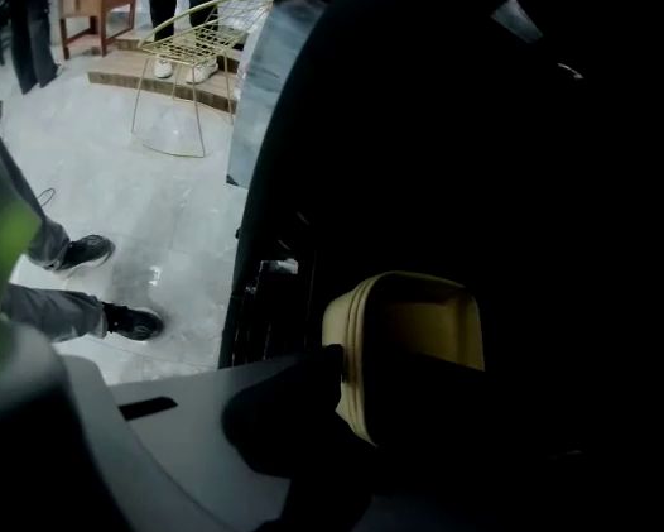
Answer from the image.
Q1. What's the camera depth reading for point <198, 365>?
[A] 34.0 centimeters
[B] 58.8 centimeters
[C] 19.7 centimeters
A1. [B]

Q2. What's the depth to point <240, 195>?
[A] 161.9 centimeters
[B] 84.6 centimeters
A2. [B]

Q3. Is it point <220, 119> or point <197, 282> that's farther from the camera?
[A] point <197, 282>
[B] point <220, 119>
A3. [B]

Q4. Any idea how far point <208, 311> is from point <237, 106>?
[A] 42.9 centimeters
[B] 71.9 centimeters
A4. [B]

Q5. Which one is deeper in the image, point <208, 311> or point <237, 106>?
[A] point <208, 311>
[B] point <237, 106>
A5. [A]

